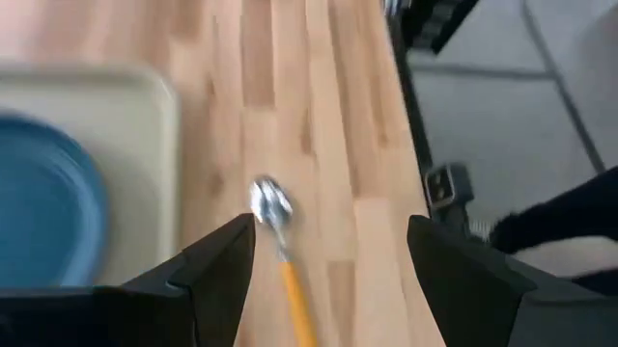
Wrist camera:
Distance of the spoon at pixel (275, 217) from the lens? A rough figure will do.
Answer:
Approximately 14 inches.
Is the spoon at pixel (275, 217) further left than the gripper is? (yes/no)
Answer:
yes
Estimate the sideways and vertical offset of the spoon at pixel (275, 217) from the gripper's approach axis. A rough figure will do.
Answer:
Left 2 inches; down 4 inches.
